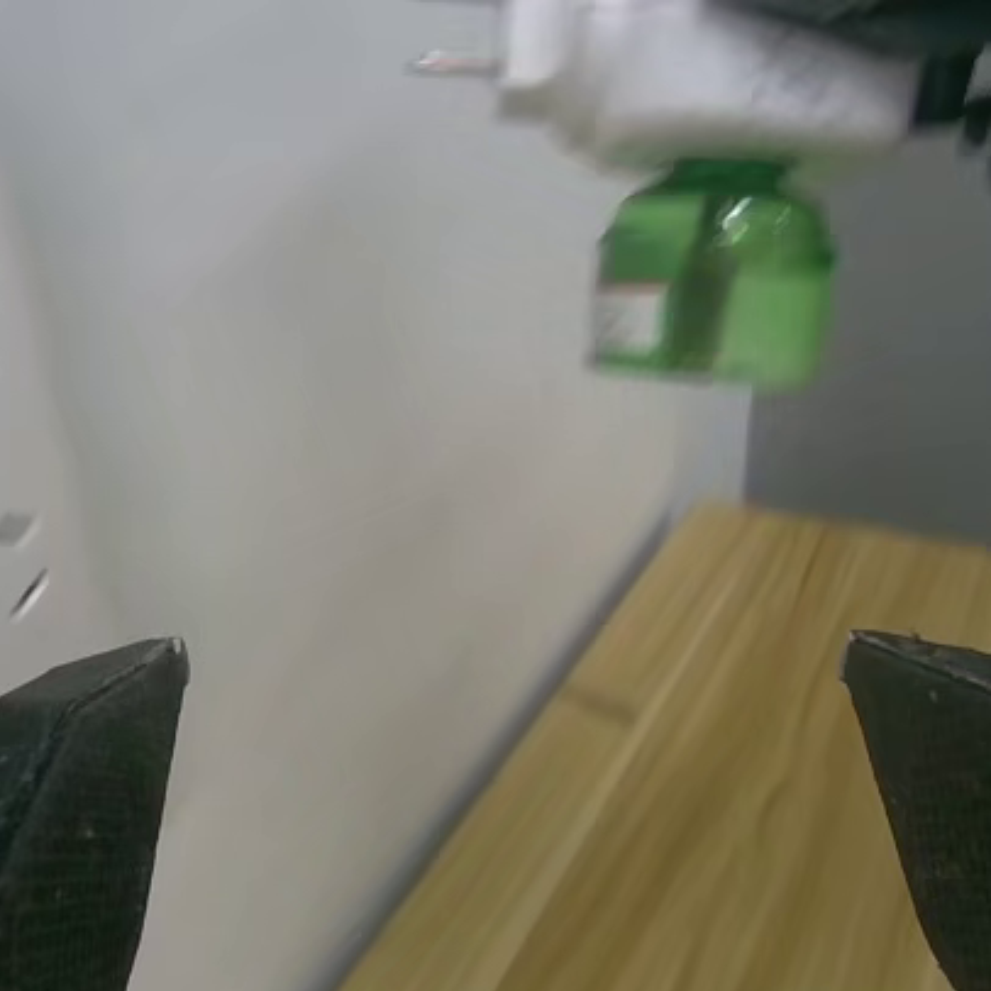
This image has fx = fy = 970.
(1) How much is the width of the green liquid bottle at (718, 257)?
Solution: 3.9 cm
